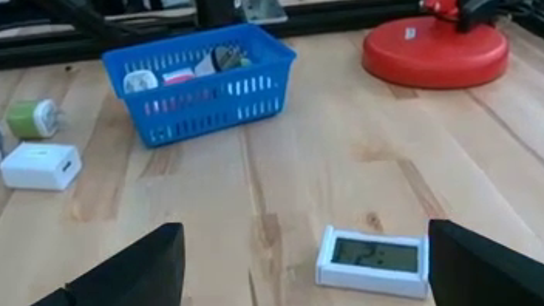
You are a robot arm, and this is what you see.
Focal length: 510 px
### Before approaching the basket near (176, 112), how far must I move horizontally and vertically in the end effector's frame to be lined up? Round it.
Left by 9 cm / down by 5 cm

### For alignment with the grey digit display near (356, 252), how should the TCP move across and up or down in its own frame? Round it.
Right by 4 cm / down by 9 cm

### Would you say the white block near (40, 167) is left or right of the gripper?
Left

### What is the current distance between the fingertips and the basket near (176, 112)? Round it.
32 cm

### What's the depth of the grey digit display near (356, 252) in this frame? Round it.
29 cm

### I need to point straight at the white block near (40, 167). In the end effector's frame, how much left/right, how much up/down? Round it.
Left by 18 cm / down by 8 cm

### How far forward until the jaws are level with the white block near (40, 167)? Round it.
26 cm

